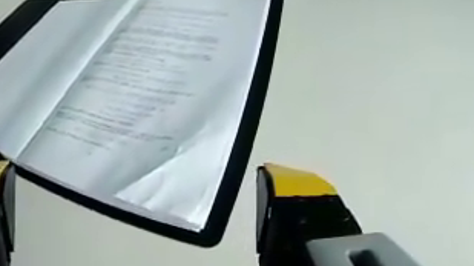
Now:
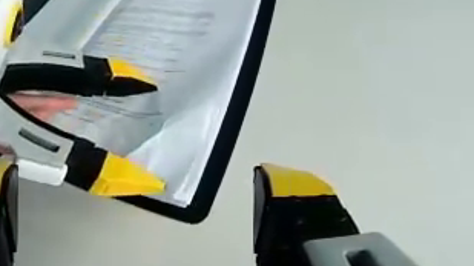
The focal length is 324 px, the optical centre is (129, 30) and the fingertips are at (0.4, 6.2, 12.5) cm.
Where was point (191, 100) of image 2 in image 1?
[200, 125]
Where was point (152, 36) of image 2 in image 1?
[156, 58]
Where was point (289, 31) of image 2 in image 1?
[292, 57]
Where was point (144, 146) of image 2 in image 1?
[157, 171]
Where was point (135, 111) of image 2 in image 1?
[144, 133]
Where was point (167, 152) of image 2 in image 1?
[181, 178]
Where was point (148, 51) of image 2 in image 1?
[152, 73]
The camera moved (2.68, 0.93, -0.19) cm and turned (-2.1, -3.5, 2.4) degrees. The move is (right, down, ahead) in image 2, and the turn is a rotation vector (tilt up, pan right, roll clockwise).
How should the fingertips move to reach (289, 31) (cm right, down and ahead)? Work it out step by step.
Same point in image 1: (292, 57)
Lens distortion: too large to triangulate
Depth ≈ 27.8 cm
Right of the camera ≈ 15.0 cm
Down from the camera ≈ 0.1 cm
Offset = (right, down, depth) - fingertips = (15.0, 0.1, 27.8) - (0.4, 6.2, 12.5) = (14.6, -6.1, 15.3) cm
Between the fingers? no
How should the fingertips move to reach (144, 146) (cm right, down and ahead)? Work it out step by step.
Same point in image 1: (157, 171)
Lens distortion: large, but it has little effect on this depth
Without the rotation = (157, 171) rotated by (2.1, 3.5, -2.4) degrees = (182, 156)
Shift in x = 182 - 144 = 38 px
Pixels from centre = 182 - 129 = 53 px
Depth = (focal length * move right - pixels from centre * move ahead) / shift = (324 * 2.68 - 53 * (-0.19)) / 38 = (868.32 - (-10.07)) / 38 = 878.39 / 38 = 23.1 cm
Right of the camera ≈ 1.2 cm
Down from the camera ≈ 8.7 cm
Offset = (right, down, depth) - fingertips = (1.2, 8.7, 23.1) - (0.4, 6.2, 12.5) = (0.8, 2.5, 10.6) cm
Between the fingers? no
